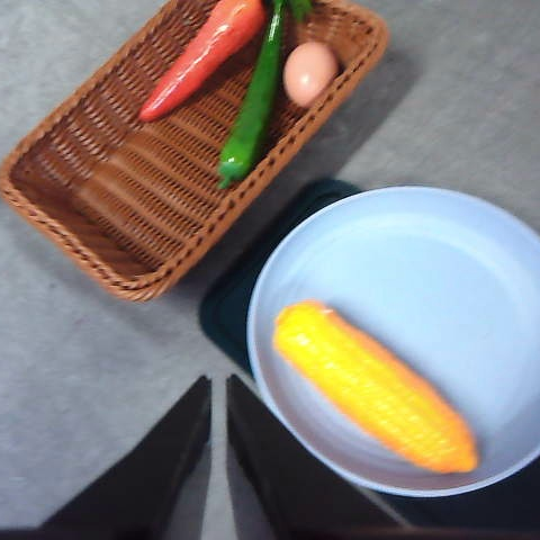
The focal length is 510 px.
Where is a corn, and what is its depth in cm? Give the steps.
Location: (383, 396)
Opposite edges: (353, 420), (401, 361)
Size in the image = sqrt((401 - 353)^2 + (420 - 361)^2) = 76 px
True size: about 4.5 cm
Distance from the camera = focal length * true size / size in the image = 510 * 4.5 / 76 = 30.2 cm
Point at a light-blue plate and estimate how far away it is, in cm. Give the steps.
Location: (430, 269)
Opposite edges: (407, 187), (407, 494)
Size in the image = 494 - 187 = 307 px
True size: about 19.8 cm
Distance from the camera = focal length * true size / size in the image = 510 * 19.8 / 307 = 32.9 cm
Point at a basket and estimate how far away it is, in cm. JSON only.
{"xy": [120, 190], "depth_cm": 44.0}
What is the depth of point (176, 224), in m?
0.411
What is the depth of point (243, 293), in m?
0.382
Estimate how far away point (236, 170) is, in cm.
38.4
